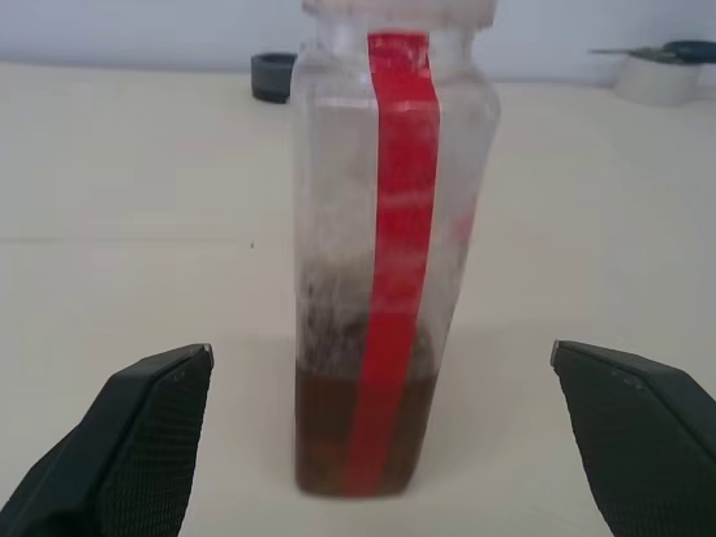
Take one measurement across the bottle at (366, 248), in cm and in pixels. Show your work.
Physical span ≈ 4.5 cm
Edge pixels: (296, 248), (468, 248)
Span in pixels = 468 − 296 = 172 px
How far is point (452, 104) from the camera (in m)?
0.113
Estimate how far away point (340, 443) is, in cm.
16.6
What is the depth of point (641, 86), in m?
0.597
